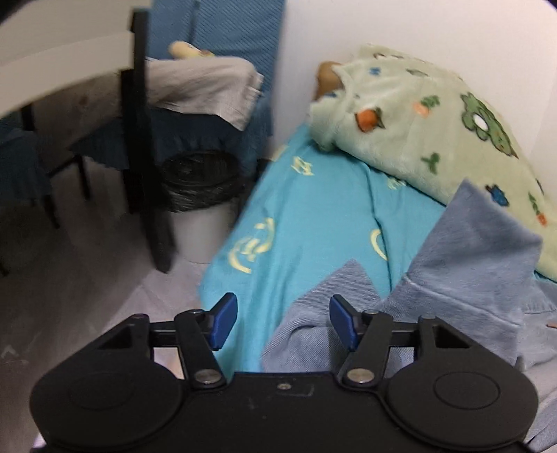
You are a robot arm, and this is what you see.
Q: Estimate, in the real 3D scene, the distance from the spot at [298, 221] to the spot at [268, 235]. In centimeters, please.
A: 5.0 centimeters.
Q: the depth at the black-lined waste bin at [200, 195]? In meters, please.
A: 0.570 meters.
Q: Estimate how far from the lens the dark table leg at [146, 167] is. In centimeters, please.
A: 48.1 centimeters.
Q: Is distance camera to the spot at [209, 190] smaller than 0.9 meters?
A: Yes.
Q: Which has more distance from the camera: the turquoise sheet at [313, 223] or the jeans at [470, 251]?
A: The turquoise sheet.
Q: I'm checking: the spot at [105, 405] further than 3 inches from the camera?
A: No.
